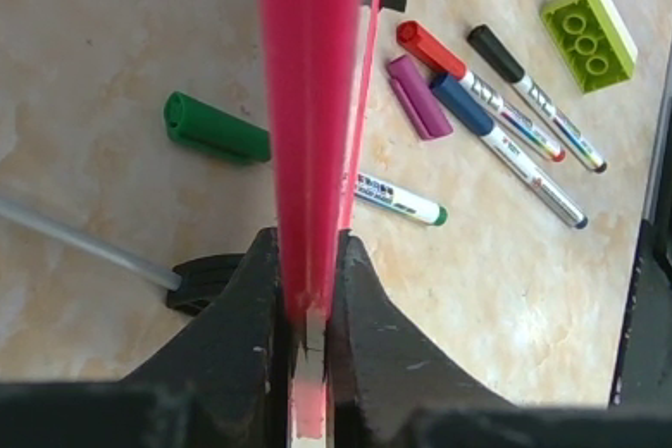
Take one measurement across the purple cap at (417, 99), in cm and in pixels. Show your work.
Real size ≈ 4.0 cm
Edge pixels: (394, 61), (439, 137)
Apparent size = √((439 − 394)² + (137 − 61)²) = 88 px
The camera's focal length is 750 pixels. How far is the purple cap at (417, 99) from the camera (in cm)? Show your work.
Depth = focal length × real size / apparent size = 750 × 4.0 / 88 = 34.1 cm
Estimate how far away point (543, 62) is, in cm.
45.7
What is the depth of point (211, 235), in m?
0.238
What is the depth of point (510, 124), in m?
0.392
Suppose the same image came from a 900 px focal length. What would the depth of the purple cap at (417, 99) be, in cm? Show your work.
Depth = focal length × real size / apparent size = 900 × 4.0 / 88 = 40.9 cm
